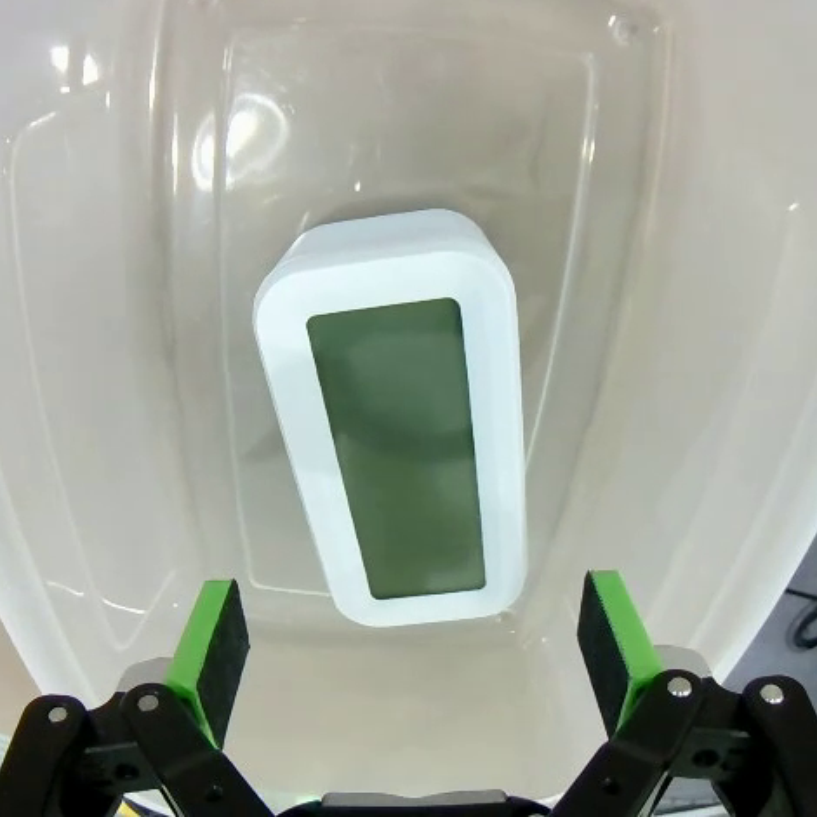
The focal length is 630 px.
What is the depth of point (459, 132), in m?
0.18
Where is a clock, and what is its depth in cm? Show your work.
Location: (390, 491)
Edge pixels: (281, 430), (520, 408)
Apparent size = √((520 - 281)² + (430 - 408)²) = 240 px
Actual size ≈ 6.9 cm
Depth = focal length · actual size / apparent size = 630 · 6.9 / 240 = 18.1 cm
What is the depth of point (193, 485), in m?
0.25
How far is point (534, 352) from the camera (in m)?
0.22
